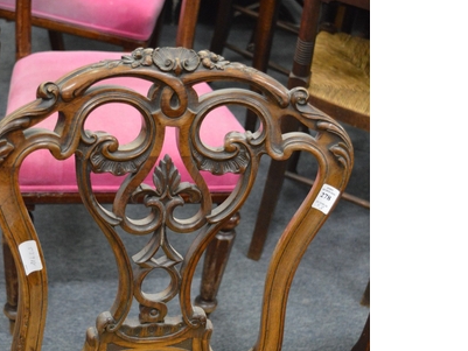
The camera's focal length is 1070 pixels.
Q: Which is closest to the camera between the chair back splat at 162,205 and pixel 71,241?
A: The chair back splat at 162,205
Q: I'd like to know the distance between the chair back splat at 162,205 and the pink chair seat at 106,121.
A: 0.41 m
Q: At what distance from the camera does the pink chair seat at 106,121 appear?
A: 1.80 m
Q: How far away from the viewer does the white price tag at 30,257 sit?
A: 1.41 m
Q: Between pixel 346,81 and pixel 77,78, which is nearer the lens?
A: Pixel 77,78
